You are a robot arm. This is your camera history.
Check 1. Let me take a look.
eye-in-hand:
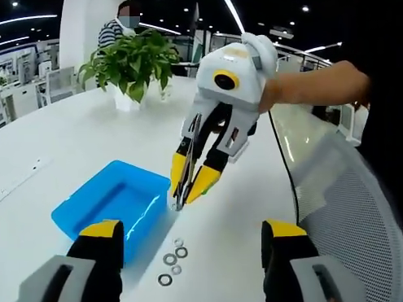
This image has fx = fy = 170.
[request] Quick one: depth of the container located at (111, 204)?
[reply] 26.2 centimeters
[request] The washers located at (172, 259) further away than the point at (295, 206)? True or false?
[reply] false
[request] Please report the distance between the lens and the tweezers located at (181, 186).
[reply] 18.7 centimeters
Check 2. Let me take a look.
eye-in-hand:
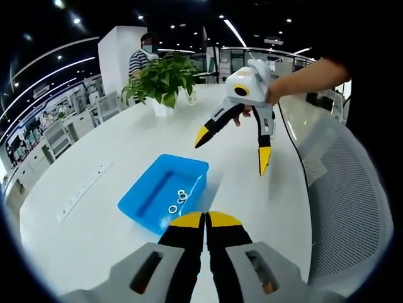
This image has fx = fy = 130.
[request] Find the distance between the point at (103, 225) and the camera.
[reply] 19.8 centimeters
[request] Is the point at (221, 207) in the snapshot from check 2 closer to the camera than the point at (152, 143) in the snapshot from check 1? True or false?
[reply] true
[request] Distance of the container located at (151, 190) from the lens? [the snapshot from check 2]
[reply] 27.7 centimeters
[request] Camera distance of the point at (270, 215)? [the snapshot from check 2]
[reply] 21.3 centimeters
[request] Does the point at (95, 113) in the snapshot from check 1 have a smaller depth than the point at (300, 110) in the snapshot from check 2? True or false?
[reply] true
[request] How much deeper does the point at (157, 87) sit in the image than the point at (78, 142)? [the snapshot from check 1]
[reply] 70.7 centimeters
